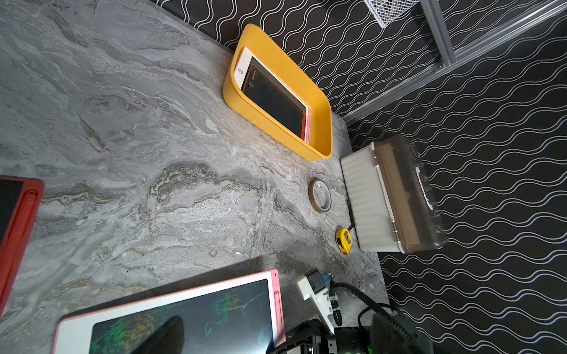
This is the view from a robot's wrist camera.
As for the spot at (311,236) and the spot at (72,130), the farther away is the spot at (311,236).
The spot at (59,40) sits 26 cm from the camera.
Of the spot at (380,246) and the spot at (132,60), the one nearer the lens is the spot at (132,60).
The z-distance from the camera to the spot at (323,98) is 63 cm.
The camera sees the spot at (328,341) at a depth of 31 cm.
